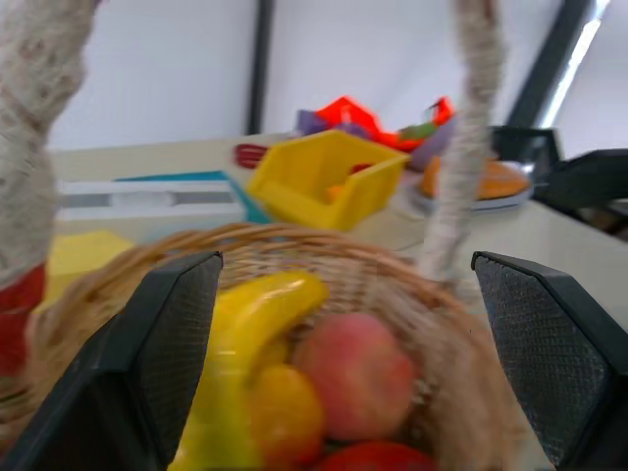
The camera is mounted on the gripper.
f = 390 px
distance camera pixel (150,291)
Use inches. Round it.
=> 3 in
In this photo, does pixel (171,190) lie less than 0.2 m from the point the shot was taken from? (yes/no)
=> no
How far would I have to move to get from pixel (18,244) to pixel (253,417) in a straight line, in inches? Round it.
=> 4 in
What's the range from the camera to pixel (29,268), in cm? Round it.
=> 9 cm
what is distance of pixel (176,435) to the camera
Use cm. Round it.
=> 7 cm
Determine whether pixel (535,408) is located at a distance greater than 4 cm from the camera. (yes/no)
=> yes
